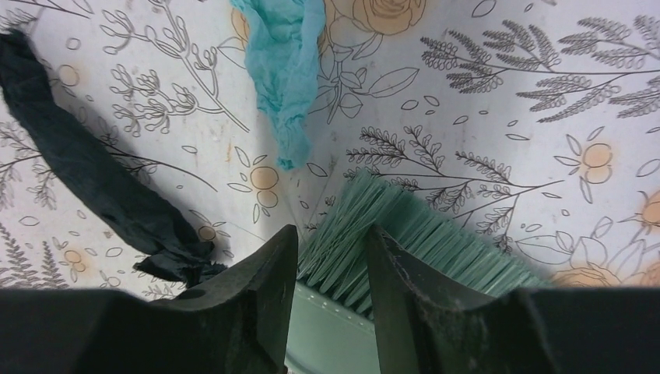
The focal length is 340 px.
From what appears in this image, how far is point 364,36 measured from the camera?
0.127 meters

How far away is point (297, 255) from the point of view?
0.149 metres

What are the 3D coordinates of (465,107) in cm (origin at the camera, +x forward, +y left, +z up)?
(13.3, -5.2, 3.3)

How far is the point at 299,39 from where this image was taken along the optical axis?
0.121m

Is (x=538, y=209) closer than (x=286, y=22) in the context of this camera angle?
No

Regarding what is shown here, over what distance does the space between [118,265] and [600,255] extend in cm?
23.4

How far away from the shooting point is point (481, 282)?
0.147m

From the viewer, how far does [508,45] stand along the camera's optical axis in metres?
0.124

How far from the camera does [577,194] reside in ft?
0.461

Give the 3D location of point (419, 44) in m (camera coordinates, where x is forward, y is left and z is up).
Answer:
(0.127, -0.033, 0.055)

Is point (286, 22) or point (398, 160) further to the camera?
point (398, 160)

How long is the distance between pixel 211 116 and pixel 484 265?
13.4 centimetres

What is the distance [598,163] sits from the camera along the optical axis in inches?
5.33

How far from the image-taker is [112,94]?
144 millimetres

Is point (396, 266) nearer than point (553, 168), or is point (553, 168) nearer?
point (396, 266)

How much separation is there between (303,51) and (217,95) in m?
0.045

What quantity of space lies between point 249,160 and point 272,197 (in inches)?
0.77
